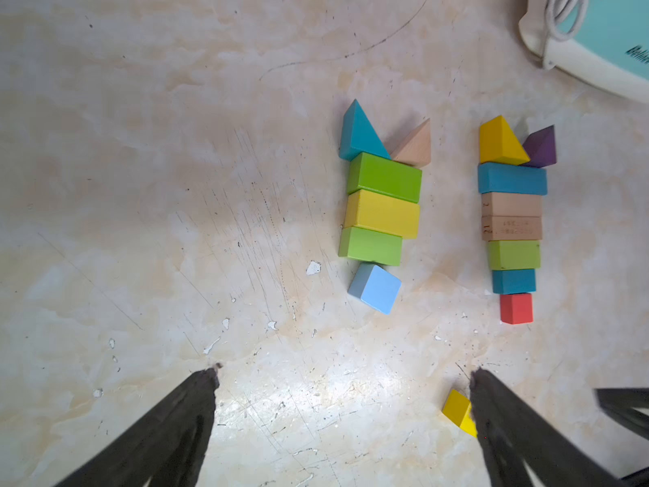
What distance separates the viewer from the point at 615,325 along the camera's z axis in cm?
35.3

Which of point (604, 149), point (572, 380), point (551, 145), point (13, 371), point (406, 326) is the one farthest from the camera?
point (604, 149)

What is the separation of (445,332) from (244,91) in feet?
0.931

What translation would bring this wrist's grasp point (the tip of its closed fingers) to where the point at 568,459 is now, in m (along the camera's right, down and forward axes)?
(0.048, -0.004, -0.040)

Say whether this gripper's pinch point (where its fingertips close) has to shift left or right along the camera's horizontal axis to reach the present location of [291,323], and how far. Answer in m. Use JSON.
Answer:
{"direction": "left", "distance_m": 0.032}

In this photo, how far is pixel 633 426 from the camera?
0.174m

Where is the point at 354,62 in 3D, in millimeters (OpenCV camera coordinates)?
(29, -163, 255)

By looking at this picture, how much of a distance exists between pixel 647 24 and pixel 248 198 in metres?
0.445

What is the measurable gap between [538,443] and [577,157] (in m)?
0.429

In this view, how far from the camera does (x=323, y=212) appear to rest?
24.3 cm

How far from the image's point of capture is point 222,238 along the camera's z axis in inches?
8.65

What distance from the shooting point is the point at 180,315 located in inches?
8.30

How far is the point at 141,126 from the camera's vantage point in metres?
0.205

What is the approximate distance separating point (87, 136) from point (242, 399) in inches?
8.38

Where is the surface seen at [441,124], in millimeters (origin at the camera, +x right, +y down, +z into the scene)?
(125, -119, 281)

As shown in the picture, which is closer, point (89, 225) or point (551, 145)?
point (89, 225)

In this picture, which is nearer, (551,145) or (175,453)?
(175,453)

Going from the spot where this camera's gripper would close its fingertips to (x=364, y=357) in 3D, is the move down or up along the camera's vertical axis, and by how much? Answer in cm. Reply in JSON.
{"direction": "down", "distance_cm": 5.0}

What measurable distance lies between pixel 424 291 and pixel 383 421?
120mm

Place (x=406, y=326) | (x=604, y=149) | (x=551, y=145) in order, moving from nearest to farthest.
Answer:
(x=406, y=326) → (x=551, y=145) → (x=604, y=149)

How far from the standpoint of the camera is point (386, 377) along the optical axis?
0.846 feet

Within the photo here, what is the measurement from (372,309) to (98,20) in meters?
0.300

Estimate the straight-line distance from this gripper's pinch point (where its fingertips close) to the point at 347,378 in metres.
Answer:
0.165

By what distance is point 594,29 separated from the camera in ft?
0.906

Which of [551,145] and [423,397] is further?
[551,145]

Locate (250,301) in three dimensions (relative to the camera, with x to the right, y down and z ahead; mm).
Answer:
(-59, 44, 225)

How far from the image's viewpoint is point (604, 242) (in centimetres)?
35.2
